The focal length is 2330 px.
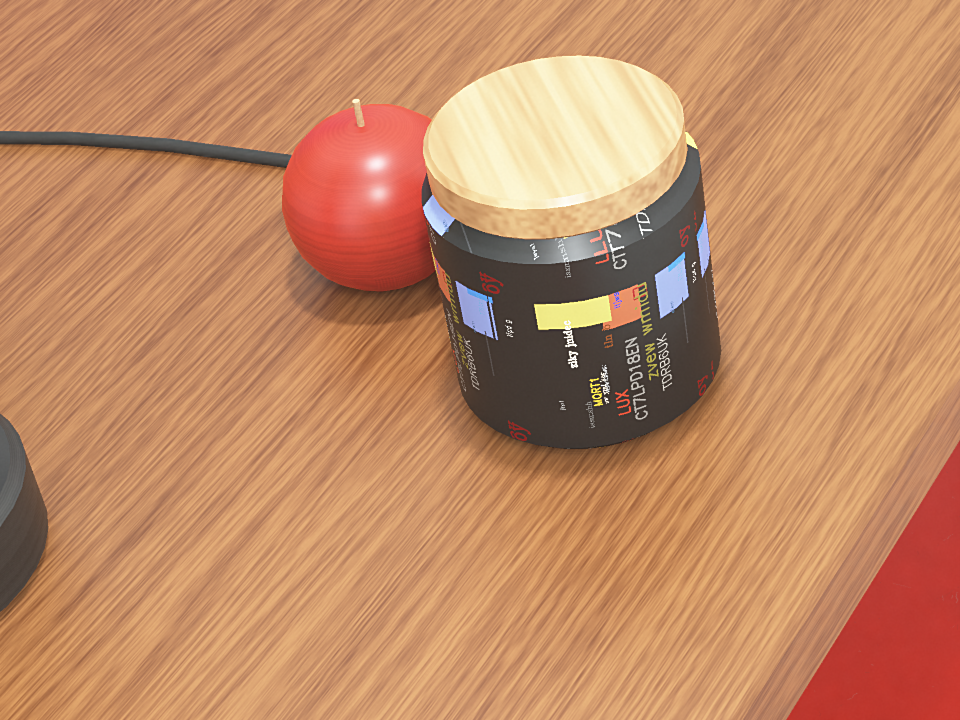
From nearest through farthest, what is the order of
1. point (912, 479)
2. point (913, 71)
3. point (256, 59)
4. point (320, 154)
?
point (912, 479)
point (320, 154)
point (913, 71)
point (256, 59)

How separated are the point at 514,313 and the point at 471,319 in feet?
0.067

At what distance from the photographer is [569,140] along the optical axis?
2.357ft

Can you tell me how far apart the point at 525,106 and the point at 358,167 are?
0.286ft

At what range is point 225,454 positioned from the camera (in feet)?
2.580

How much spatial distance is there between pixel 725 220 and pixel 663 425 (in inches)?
4.38

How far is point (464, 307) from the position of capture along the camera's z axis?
0.737 metres

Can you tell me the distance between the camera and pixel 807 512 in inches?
28.47

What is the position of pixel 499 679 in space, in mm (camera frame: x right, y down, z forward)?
(6, 94, 689)

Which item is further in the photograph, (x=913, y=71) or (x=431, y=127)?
(x=913, y=71)

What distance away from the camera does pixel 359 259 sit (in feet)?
2.654

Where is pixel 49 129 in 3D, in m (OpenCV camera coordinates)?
(-0.177, -0.095, 0.961)

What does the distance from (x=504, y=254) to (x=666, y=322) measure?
60 mm

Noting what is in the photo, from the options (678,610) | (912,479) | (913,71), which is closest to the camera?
(678,610)

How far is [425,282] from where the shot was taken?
84.3 centimetres

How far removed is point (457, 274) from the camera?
72.9 cm

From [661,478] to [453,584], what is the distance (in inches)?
3.02

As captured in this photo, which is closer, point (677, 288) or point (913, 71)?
point (677, 288)

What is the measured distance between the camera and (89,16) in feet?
3.370

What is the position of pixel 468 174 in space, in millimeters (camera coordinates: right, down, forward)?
(-4, -57, 713)

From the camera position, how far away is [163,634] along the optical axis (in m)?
0.725

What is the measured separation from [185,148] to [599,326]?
0.267m

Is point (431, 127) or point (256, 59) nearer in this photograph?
point (431, 127)
